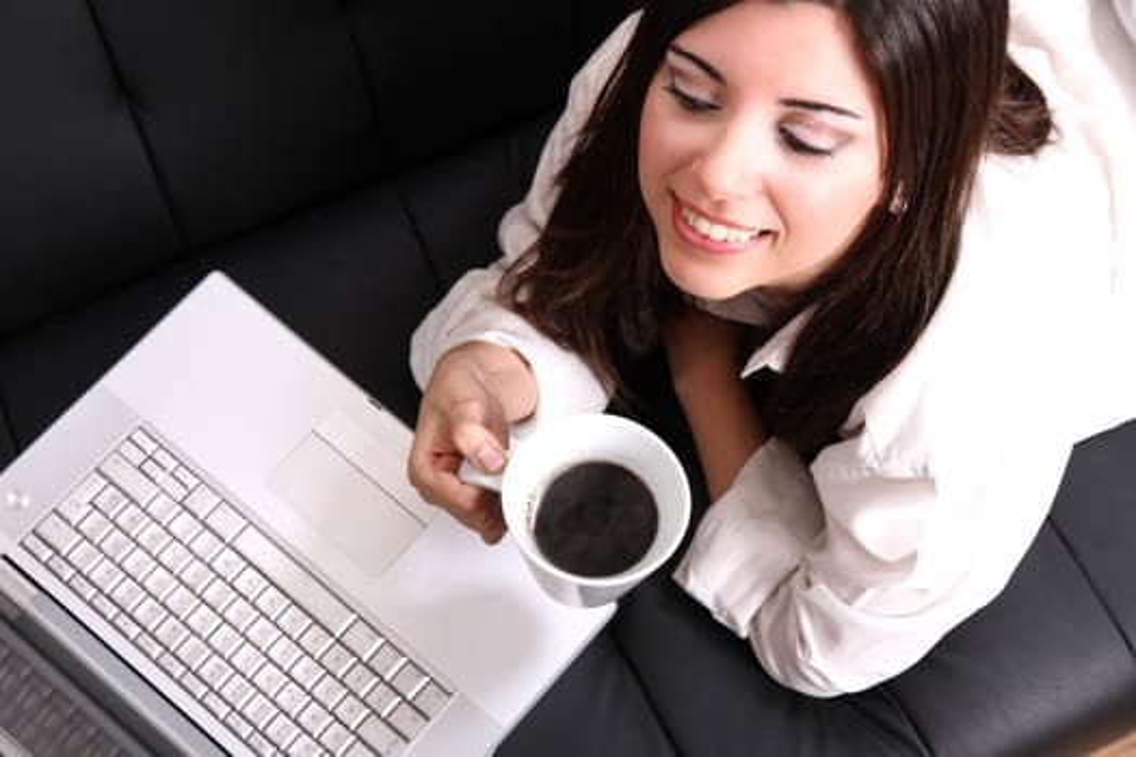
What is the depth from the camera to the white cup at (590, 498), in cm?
68.1
